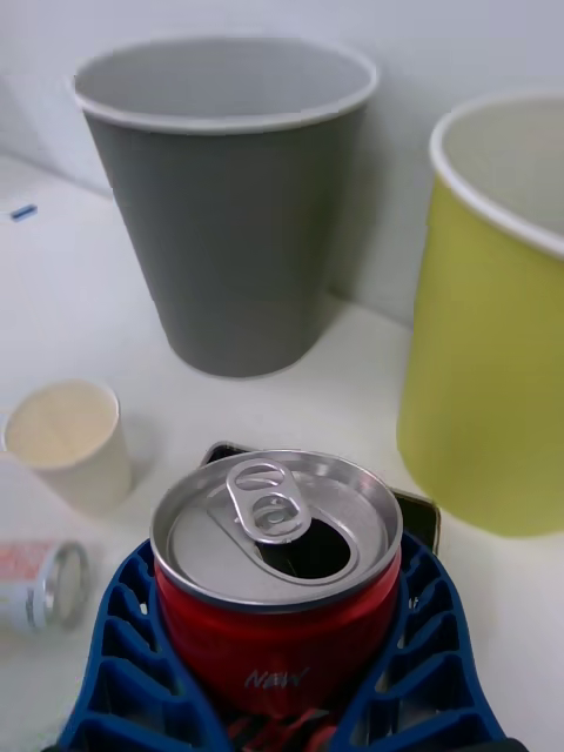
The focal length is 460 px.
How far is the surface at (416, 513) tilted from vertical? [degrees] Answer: ~89 deg
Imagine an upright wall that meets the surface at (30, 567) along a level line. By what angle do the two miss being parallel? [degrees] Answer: ~85 deg
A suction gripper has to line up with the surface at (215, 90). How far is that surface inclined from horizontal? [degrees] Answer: ~76 deg
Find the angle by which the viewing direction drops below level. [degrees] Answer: ~47 deg
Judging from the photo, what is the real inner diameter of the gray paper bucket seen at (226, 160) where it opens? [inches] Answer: ~7.5 inches
